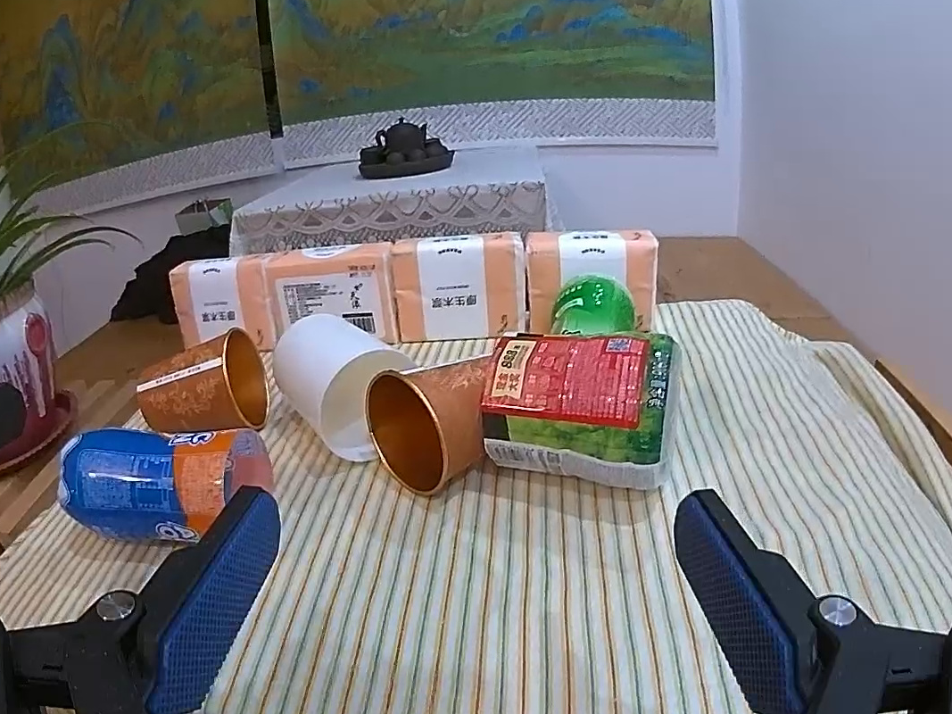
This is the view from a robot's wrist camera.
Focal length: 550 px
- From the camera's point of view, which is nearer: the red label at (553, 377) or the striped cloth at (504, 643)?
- the striped cloth
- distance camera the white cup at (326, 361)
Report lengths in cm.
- 32.1 centimeters
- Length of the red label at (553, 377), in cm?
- 7.8 centimeters
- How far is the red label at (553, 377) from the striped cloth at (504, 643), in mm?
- 132 millimeters
